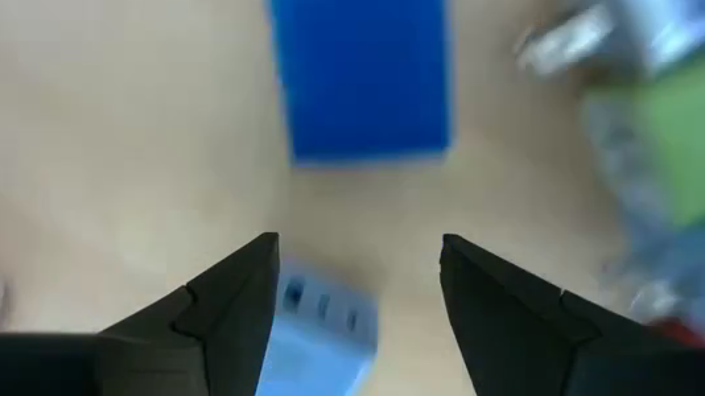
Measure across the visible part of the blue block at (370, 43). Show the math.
True span: about 3.5 cm
Opposite edges: (276, 50), (446, 38)
Span in the image = sqrt((446 - 276)^2 + (50 - 38)^2) = 170 px
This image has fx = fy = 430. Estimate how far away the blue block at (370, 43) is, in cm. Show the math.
Depth = focal length * true span / span in the image = 430 * 3.5 / 170 = 8.9 cm
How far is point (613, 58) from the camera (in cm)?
9.2
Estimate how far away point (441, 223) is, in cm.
12.7
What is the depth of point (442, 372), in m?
0.143
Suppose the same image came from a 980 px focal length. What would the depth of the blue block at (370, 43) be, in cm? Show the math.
Depth = focal length * true span / span in the image = 980 * 3.5 / 170 = 20.2 cm
